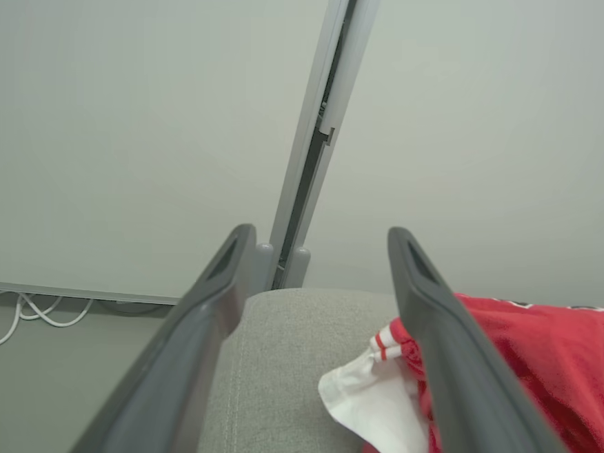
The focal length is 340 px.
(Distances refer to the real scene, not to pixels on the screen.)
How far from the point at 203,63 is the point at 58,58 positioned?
0.676ft

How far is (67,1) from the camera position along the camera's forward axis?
46.6 cm

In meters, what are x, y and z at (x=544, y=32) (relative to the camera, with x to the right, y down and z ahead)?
(0.435, -0.350, 0.554)

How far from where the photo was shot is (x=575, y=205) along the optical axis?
29.86 inches

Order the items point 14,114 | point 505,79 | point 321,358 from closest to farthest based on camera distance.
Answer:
point 321,358 → point 14,114 → point 505,79

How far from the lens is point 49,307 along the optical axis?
73.3 cm

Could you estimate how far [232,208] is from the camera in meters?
0.654

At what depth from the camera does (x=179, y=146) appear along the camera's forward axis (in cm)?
58.5

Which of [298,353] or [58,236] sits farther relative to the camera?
[58,236]

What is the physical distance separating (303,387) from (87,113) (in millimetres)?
527

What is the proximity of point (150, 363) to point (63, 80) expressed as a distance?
60.9 centimetres

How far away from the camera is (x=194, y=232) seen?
0.669m

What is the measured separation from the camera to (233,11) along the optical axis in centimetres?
49.8

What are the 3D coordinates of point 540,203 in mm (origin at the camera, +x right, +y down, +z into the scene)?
(555, -54, 740)

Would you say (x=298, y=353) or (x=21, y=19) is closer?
(x=298, y=353)

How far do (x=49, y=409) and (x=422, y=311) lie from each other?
2.325ft

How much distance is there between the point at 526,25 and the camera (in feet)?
1.790

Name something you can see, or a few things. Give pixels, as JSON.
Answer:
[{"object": "clothing", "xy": [549, 366]}]
